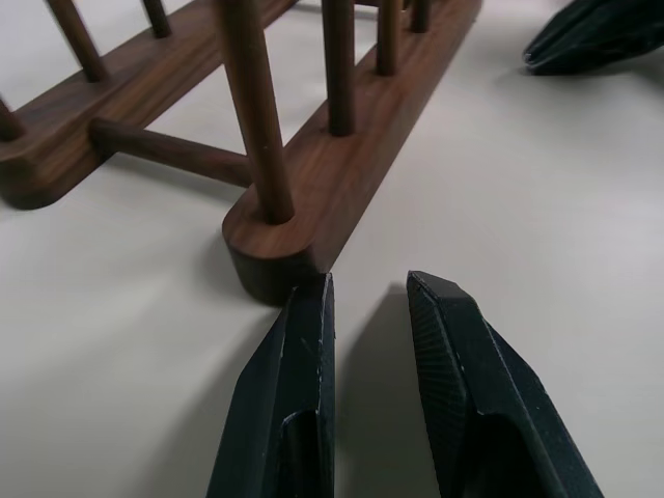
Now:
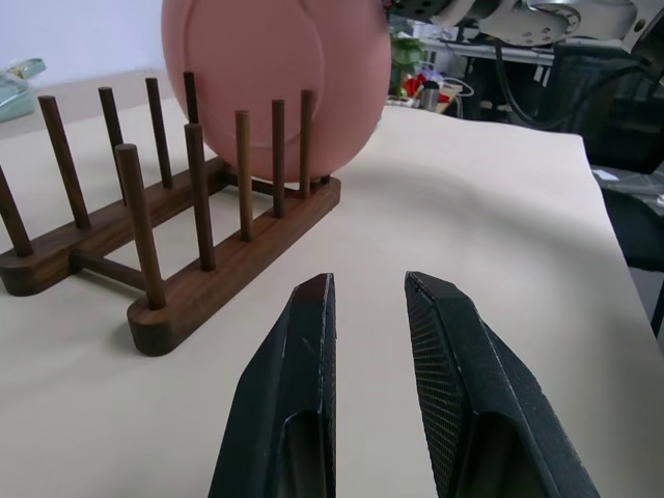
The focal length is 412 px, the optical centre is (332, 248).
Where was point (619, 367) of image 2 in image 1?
out of view
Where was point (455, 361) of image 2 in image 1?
on the gripper
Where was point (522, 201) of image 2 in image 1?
out of view
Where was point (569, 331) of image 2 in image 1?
out of view
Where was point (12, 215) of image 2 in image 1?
out of view
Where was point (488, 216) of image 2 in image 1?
out of view
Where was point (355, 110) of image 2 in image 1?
out of view
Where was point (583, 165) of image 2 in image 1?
out of view
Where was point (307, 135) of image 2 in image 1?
out of view
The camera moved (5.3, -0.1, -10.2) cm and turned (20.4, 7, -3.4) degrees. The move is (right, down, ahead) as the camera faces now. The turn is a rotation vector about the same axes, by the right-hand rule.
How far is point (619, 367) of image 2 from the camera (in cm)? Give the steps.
In image 1: out of view, so can't triangulate
Depth by eye ≈ 22.0 cm
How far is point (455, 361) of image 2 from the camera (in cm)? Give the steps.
In image 1: it moves with the camera, so can't triangulate
Depth by eye ≈ 6.5 cm
